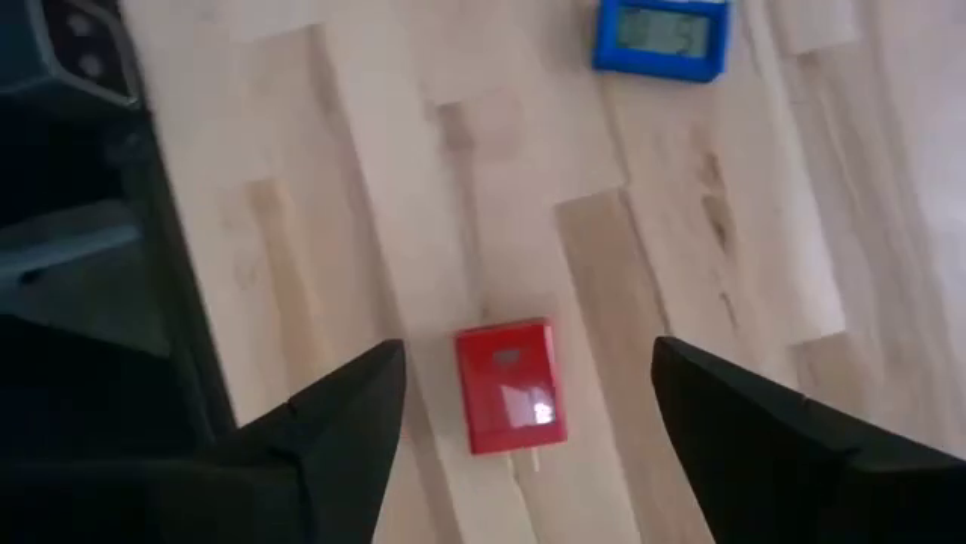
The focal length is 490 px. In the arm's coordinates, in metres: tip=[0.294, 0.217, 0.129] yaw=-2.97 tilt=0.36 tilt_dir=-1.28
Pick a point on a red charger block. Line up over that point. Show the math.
Red charger block: at (504, 352)
Spot straight below the gripper: (526, 308)
Offset right in the picture ≈ -0.010 m
Offset up in the picture ≈ -0.018 m
Picture right, in the arm's axes = (cos(yaw), sin(yaw)) = (cos(-2.97), sin(-2.97)) = (-0.985, -0.171)
Picture up, in the arm's axes = (-sin(yaw), cos(yaw)) = (0.171, -0.985)
Move = offset right × picture right + offset up × picture up = -0.010 × (-0.985, -0.171) + (-0.018) × (0.171, -0.985) = (0.007, 0.019) m
New position = tip + move = (0.294, 0.217) + (0.007, 0.019) = (0.301, 0.236) m
Distance to move = √(0.007² + 0.019²) = 0.02025 m
Lined up already (within 0.02 m)? 0.02025 ≥ 0.02, so no
